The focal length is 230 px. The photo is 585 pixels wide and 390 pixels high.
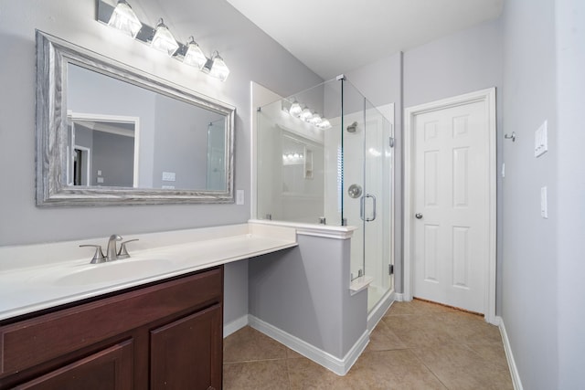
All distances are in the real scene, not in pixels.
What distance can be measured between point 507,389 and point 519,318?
430 mm

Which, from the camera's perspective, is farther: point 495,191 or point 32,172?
point 495,191

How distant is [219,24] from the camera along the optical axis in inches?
71.2

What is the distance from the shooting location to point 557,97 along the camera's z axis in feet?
2.52

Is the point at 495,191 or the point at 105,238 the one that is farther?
the point at 495,191

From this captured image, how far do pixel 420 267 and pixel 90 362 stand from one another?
2719 millimetres

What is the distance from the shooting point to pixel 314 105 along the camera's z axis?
2.69m

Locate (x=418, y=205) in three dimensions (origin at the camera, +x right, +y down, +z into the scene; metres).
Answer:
(1.38, 0.12, 2.51)

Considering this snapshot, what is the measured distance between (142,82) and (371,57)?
93.1 inches

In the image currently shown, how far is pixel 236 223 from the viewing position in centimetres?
192

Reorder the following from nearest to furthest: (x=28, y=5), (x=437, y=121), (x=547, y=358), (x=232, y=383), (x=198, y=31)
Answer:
(x=547, y=358) → (x=28, y=5) → (x=232, y=383) → (x=198, y=31) → (x=437, y=121)

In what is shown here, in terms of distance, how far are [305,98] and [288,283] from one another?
6.34 ft

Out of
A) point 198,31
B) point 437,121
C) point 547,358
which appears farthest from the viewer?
point 437,121

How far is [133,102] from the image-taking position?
4.50ft

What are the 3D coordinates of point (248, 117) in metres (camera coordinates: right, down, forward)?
(-0.39, -0.68, 2.01)

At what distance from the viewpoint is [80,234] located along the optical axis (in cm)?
117

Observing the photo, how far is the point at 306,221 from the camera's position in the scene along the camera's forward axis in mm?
2031

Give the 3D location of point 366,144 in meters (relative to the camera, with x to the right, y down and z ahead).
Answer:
(0.70, -0.48, 2.17)

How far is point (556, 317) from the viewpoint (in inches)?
30.8

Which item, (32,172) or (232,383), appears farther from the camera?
(232,383)

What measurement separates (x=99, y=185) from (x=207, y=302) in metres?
0.86

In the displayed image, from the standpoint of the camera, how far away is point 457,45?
2232mm

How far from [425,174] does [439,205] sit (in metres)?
0.35
